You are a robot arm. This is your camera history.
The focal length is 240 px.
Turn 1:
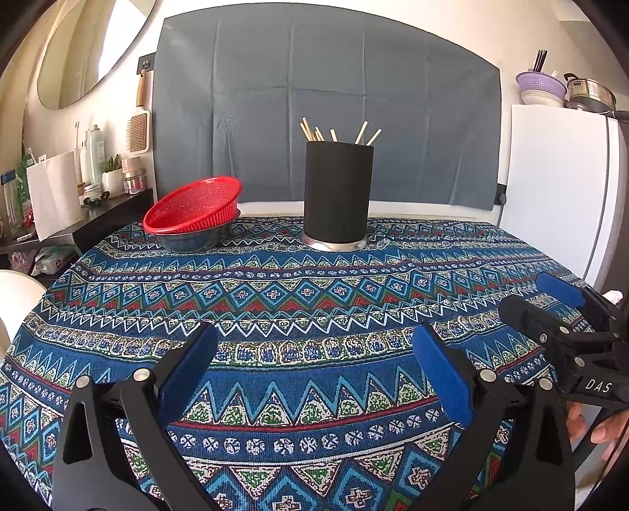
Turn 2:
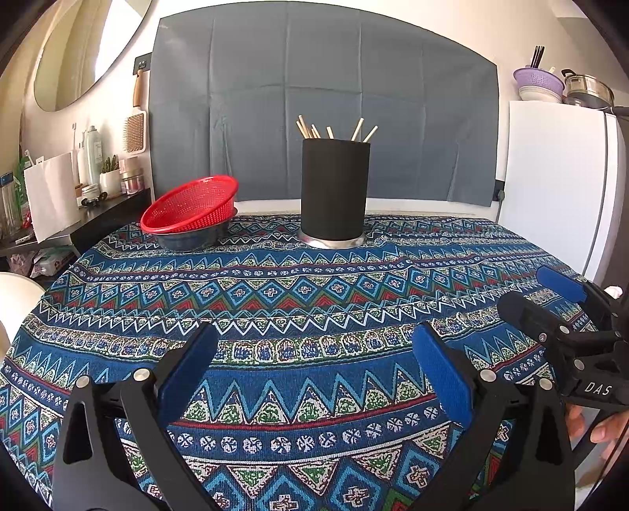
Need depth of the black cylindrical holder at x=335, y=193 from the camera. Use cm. 34.5 centimetres
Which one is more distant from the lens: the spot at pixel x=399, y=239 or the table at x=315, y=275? the spot at pixel x=399, y=239
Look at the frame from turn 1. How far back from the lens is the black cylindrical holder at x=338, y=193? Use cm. 34.5 centimetres
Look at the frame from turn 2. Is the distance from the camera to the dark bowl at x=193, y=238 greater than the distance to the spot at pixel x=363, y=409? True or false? true
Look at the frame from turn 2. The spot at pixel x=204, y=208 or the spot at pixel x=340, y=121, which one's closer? the spot at pixel x=204, y=208
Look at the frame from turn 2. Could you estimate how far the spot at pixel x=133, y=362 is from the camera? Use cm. 14.7 centimetres
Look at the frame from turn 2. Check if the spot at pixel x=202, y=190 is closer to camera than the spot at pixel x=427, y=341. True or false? false
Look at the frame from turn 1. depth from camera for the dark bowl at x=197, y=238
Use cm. 32.3 centimetres
